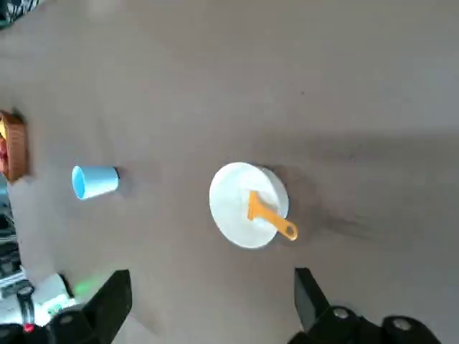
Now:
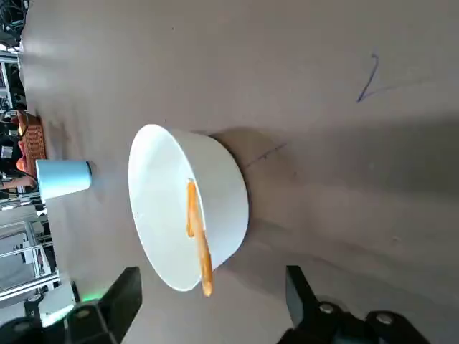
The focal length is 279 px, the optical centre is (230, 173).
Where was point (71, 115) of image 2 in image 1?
[91, 127]
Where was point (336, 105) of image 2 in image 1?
[335, 162]
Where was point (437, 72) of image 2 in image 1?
[373, 158]
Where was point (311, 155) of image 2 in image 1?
[323, 181]
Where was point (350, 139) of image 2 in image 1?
[341, 176]
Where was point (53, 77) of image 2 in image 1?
[63, 88]
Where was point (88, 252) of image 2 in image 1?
[99, 243]
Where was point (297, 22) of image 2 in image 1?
[320, 125]
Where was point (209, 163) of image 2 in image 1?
[274, 183]
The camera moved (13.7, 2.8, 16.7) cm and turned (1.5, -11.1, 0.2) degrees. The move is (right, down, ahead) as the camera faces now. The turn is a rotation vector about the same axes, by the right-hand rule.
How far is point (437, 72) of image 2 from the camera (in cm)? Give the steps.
In image 1: (373, 158)
Lens distortion: small
With the camera's turn undone = (373, 158) rotated by (-1.5, 11.1, -0.2) degrees = (450, 163)
Parallax in y = 163 - 72 = 91 px
Pixels from centre = 163 - 173 = -10 px
Depth = (focal length * move down - pixels from centre * move ahead) / parallax = (279 * 2.8 - (-10) * 16.7) / 91 = (781.2 - (-167)) / 91 = 948.2 / 91 = 10.4 cm
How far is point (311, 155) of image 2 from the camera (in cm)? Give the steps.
In image 1: (323, 181)
Lens distortion: small
With the camera's turn undone = (323, 181) rotated by (-1.5, 11.1, -0.2) degrees = (388, 189)
Parallax in x = 388 - 311 = 77 px
Pixels from centre = 388 - 230 = 158 px
Depth = (focal length * move right - pixels from centre * move ahead) / parallax = (279 * 13.7 - 158 * 16.7) / 77 = (3822.3 - 2638.6) / 77 = 1183.7 / 77 = 15.4 cm
